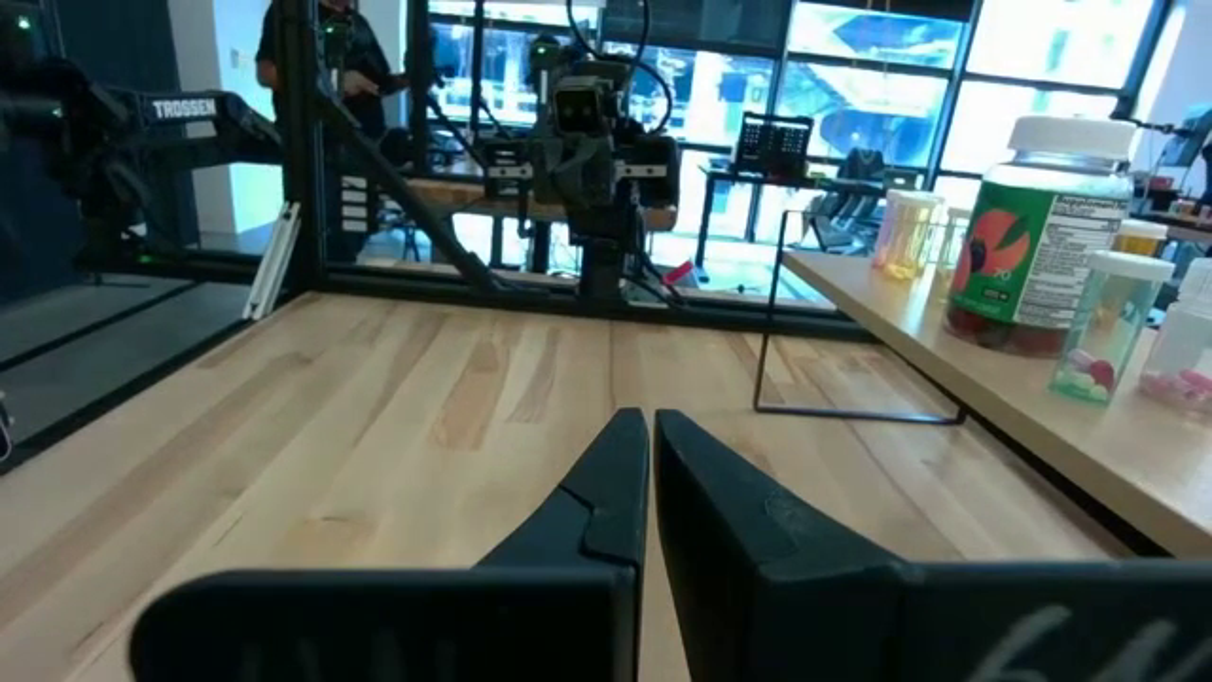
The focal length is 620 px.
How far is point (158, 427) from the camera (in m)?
0.433
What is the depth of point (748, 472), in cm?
7.9
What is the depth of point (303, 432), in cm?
44.5
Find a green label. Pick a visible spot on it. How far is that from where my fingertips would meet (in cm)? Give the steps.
Where the fingertips would meet: at (661, 439), depth ~ 10.9 cm
Green label: at (1036, 230), depth ~ 28.9 cm
Ahead = object depth - fingertip depth = 28.9 - 10.9 = 18.0 cm
Right of the fingertips ~ 19.6 cm
Down from the fingertips ~ -6.8 cm
Total distance = sqrt(ahead**2 + right**2 + down**2) = sqrt(18.0**2 + 19.6**2 + (-6.8)**2) = 27.5 cm
